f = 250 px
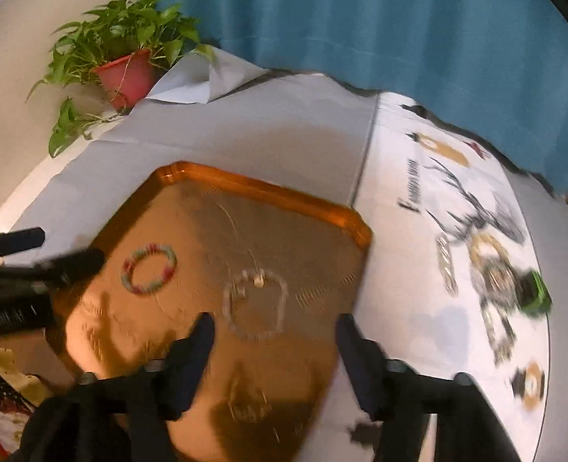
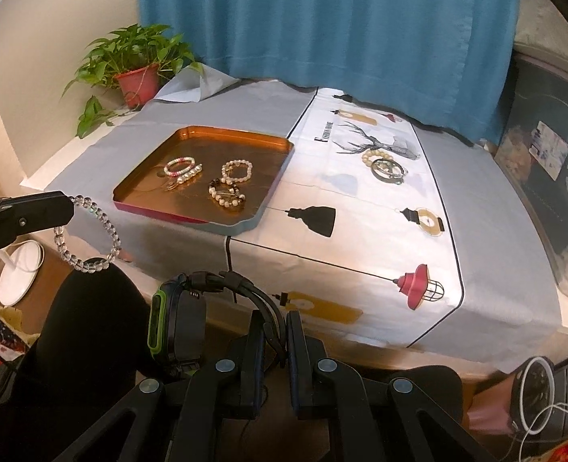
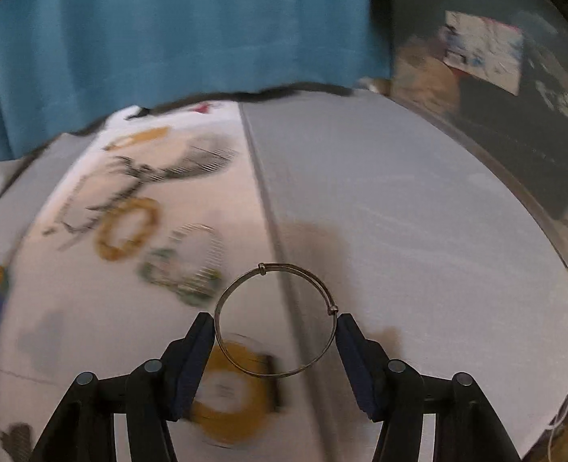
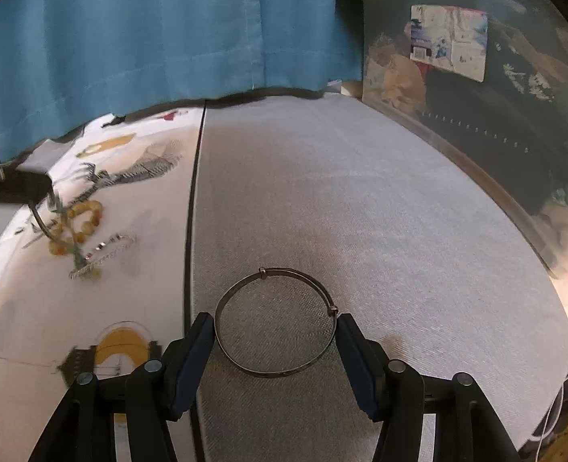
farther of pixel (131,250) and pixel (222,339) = pixel (131,250)
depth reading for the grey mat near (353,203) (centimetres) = 20.9
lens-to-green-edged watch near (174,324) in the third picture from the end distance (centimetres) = 10.1
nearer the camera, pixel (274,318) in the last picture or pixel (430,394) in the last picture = pixel (430,394) in the last picture
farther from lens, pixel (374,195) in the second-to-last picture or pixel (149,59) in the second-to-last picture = pixel (149,59) in the second-to-last picture
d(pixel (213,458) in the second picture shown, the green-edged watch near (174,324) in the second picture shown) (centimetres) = 7.4
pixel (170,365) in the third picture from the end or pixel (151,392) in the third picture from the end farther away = pixel (170,365) in the third picture from the end
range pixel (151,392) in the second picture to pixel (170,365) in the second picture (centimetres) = 4.5
